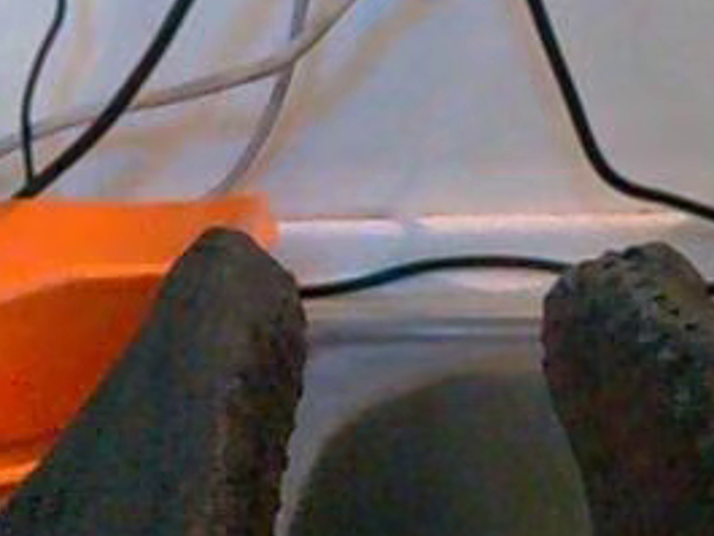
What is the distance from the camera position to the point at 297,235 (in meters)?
0.52

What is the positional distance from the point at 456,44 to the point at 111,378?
0.43 metres

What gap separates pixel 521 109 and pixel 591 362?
0.41 metres

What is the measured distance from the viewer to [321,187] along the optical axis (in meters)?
0.52

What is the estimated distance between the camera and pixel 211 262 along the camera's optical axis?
0.316ft

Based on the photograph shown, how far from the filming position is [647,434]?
8.2cm

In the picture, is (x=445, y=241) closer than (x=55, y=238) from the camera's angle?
No

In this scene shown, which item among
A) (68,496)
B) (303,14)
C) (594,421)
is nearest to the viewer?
(68,496)

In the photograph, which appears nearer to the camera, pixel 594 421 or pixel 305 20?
pixel 594 421

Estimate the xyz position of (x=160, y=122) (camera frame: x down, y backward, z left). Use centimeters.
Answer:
(-6.9, -51.0, 9.3)

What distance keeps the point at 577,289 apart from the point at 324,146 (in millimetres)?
416

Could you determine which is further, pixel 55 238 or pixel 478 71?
pixel 478 71

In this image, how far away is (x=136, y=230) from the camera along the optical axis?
1.388 feet

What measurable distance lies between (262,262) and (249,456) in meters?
0.03

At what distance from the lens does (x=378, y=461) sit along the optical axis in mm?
378

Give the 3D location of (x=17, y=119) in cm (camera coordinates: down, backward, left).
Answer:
(-7.2, -51.7, 16.3)

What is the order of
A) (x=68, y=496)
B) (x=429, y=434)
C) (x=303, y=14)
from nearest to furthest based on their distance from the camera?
(x=68, y=496)
(x=429, y=434)
(x=303, y=14)

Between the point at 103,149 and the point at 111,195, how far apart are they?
0.02 metres

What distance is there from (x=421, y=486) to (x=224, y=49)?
223 mm

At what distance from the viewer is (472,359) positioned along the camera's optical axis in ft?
1.38

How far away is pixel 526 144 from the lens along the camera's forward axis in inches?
19.83

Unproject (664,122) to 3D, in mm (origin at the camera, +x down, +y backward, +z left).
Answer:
(-67, -496, -141)

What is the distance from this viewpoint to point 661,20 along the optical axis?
48.5 cm
